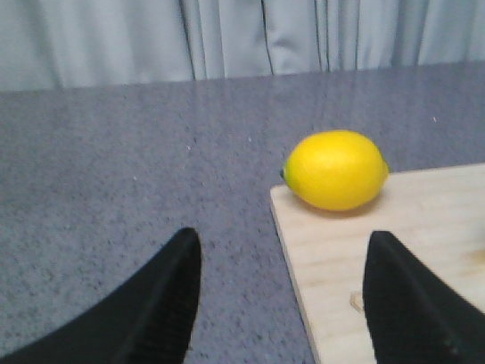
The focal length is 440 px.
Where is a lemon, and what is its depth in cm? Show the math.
Pixel: (335, 169)
Endpoints: (297, 144), (376, 194)
Span in the image = √((376 − 297)² + (194 − 144)²) = 93 px
True span ≈ 7.8 cm
Depth = focal length × true span ÷ span in the image = 440 × 7.8 ÷ 93 = 36.9 cm
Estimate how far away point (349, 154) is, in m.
0.36
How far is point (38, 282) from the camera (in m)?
0.34
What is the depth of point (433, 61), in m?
0.76
